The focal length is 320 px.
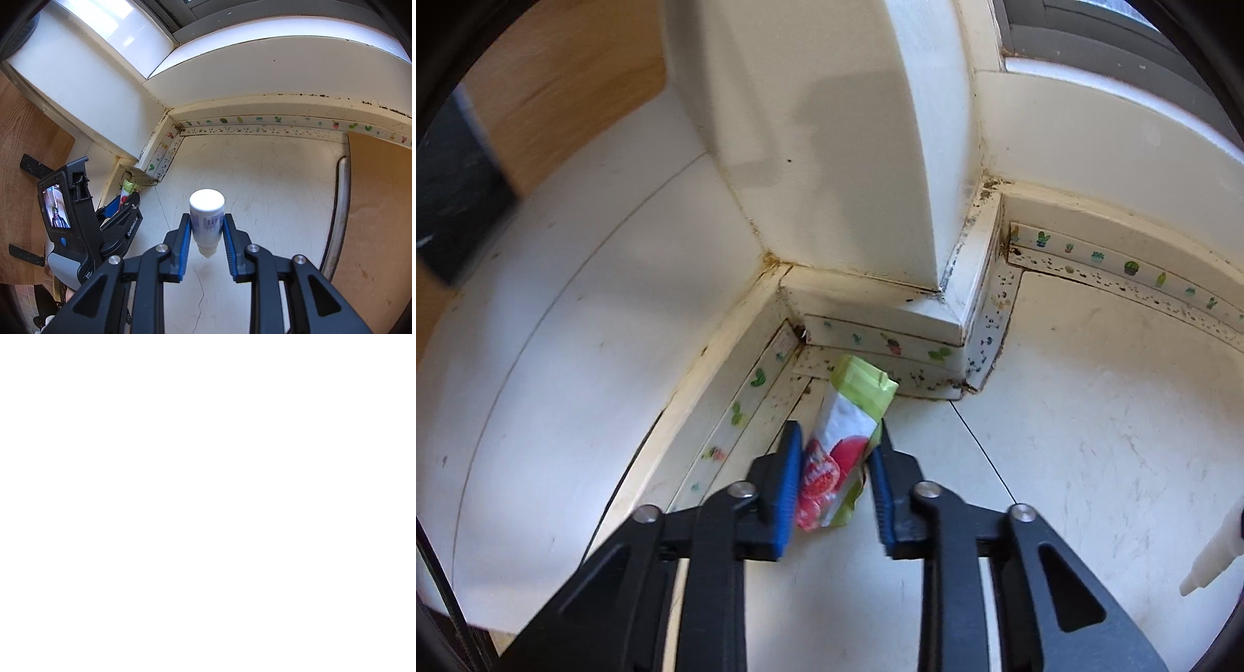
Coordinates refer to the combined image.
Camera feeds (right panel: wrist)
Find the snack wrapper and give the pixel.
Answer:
[843, 450]

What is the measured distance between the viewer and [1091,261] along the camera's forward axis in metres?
0.181

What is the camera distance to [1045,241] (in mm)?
196

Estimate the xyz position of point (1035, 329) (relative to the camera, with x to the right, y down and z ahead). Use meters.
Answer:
(0.136, -0.014, 0.177)

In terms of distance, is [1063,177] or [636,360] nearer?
[636,360]

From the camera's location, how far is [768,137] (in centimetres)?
12.2

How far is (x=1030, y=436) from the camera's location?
14.5 cm

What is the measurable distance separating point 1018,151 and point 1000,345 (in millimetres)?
147

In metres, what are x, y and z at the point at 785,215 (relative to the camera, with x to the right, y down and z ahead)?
(-0.023, -0.072, 0.159)

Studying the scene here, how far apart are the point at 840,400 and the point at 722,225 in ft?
0.383

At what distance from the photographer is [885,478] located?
88 millimetres

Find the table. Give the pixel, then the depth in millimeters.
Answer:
[1089,414], 136 millimeters

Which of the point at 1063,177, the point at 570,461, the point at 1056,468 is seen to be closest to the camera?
the point at 570,461

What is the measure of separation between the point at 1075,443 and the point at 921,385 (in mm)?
101

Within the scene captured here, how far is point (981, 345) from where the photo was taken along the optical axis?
0.598 feet

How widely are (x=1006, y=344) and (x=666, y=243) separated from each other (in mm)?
198

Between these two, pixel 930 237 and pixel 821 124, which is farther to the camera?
pixel 930 237

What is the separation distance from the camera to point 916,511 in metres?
0.075

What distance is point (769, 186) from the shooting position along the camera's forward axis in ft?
0.483
